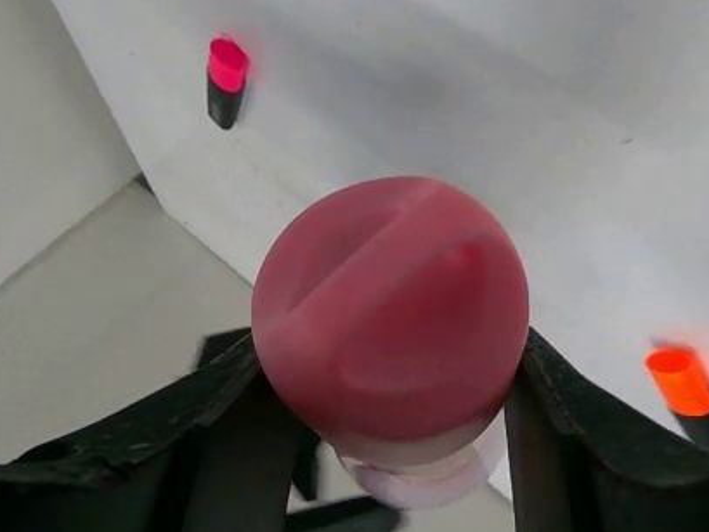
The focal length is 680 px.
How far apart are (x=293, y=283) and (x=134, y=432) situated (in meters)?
0.040

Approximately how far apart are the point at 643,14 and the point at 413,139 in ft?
0.553

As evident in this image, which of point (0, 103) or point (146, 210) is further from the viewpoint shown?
point (146, 210)

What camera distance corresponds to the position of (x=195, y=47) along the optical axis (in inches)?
19.40

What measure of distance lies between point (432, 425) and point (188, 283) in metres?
0.829

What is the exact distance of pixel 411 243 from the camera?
11.5 centimetres

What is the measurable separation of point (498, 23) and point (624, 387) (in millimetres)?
235

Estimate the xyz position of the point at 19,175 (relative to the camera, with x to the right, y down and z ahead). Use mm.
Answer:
(-385, -105, 832)

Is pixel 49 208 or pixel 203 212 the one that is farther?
pixel 49 208

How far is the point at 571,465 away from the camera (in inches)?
2.89

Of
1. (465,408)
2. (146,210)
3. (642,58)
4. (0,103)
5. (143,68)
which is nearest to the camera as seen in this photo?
(465,408)

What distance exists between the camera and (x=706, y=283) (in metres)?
0.277

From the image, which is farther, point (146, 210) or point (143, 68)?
point (146, 210)

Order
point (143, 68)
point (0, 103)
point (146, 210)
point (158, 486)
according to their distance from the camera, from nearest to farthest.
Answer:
point (158, 486), point (143, 68), point (0, 103), point (146, 210)

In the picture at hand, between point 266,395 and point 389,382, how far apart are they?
0.067 feet

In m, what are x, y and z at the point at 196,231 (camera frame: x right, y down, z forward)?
(-0.201, -0.045, 0.909)

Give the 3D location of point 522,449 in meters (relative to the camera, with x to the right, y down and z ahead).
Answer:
(0.028, 0.030, 0.110)

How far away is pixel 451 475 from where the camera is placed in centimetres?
15.3

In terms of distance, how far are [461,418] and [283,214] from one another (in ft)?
1.678

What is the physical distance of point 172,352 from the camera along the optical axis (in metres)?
0.862

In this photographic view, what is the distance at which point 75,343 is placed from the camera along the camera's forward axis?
87.2cm

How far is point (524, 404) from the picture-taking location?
10.8 centimetres

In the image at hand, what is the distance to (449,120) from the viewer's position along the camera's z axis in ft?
1.085
